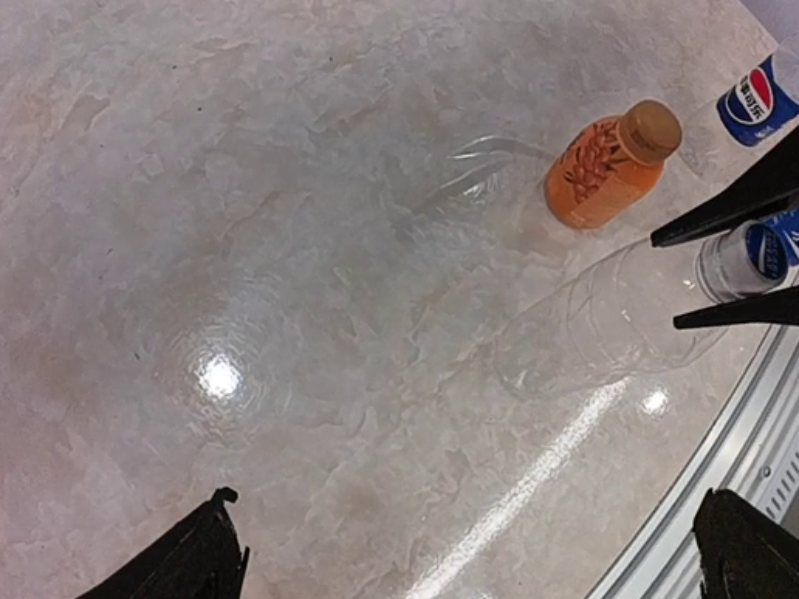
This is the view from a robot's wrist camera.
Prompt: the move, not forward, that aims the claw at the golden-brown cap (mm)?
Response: Right 123 mm, then up 19 mm

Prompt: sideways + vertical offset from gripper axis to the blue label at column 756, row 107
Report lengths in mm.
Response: Right 250 mm, then up 28 mm

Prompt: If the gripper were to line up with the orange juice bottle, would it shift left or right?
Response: Right

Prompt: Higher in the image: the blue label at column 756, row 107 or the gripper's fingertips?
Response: The blue label at column 756, row 107

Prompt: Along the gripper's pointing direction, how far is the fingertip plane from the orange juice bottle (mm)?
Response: Approx. 283 mm

